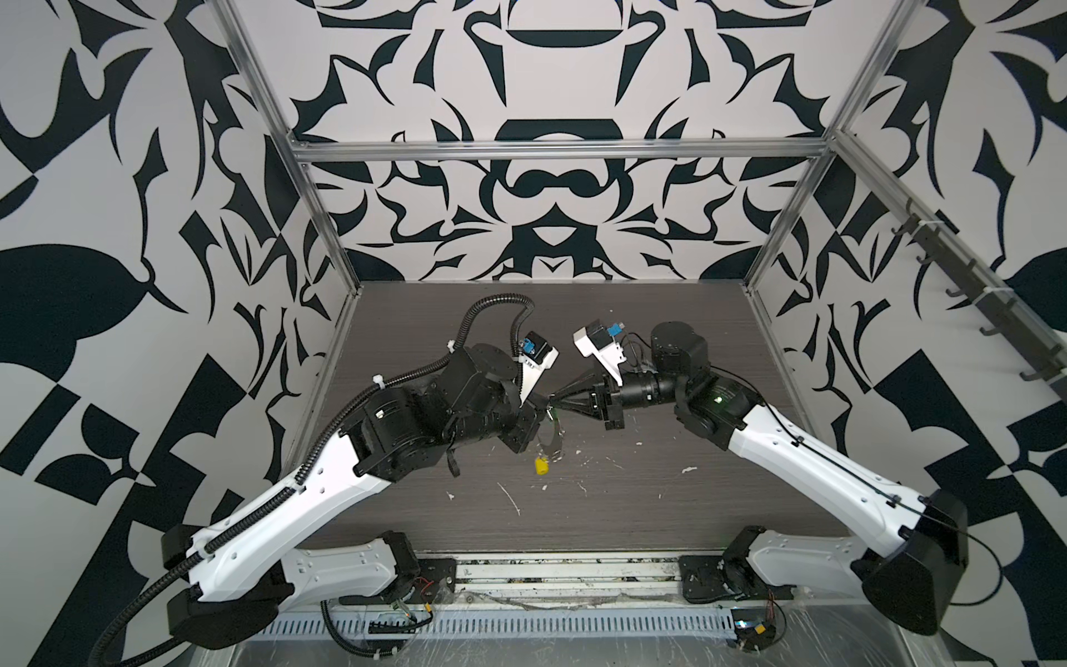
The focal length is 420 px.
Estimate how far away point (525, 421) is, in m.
0.530
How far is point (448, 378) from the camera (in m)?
0.436
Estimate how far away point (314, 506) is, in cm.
38.3
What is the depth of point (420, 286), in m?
1.253
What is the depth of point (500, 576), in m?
0.765
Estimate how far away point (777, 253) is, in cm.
116.0
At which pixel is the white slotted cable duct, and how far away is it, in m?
(705, 618), 0.718 m
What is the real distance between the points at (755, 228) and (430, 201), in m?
0.868
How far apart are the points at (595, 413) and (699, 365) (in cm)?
16.1
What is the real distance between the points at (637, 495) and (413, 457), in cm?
58.7
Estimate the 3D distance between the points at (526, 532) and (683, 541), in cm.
29.9
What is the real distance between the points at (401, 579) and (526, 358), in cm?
41.6
